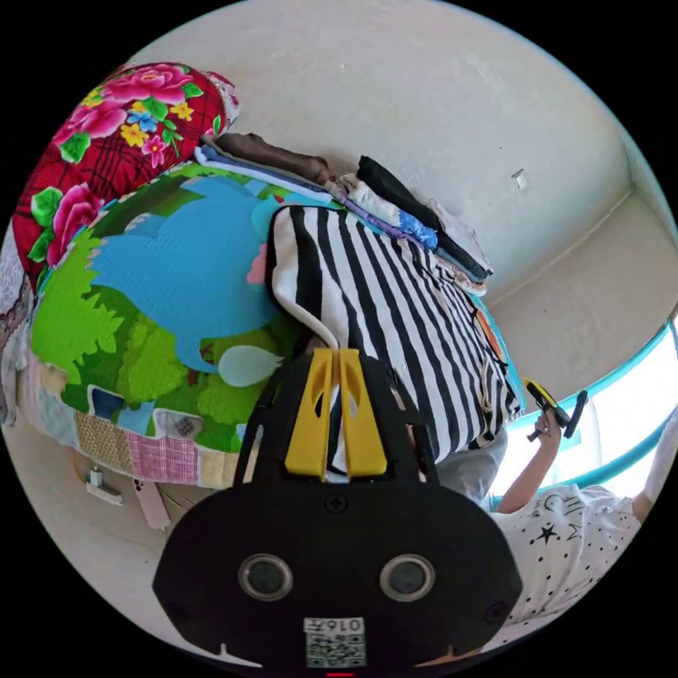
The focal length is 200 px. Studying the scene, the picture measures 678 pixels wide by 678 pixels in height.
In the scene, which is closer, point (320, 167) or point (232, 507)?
point (232, 507)

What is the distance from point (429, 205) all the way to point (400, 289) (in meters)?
0.830

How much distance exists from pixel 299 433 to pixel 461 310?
0.897 metres

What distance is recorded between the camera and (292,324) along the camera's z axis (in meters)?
0.297

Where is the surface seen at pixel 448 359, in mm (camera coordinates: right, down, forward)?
(283, 36, 482)

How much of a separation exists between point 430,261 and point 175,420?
97.7 cm

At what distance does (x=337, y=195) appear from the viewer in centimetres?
59.9

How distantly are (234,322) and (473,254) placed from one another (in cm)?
115.6

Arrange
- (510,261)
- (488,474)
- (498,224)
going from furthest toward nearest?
(510,261), (498,224), (488,474)

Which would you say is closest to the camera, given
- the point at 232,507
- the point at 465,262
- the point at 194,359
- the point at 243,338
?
the point at 232,507

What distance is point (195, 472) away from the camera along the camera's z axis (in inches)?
7.01

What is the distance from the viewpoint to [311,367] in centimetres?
10.3

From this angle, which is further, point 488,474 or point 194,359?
point 488,474

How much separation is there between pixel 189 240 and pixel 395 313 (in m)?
0.442

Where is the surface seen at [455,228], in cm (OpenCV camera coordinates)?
(62.4, -64.6, 87.9)

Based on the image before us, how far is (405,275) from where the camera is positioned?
1.995 feet

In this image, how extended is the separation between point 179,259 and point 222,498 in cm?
33.4

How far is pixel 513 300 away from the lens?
1786mm

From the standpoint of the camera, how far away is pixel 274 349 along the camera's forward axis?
263mm

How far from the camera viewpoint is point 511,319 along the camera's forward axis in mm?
1794

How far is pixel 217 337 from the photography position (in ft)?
0.737

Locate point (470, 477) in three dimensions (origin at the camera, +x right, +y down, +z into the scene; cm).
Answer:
(45.7, 46.6, 52.4)
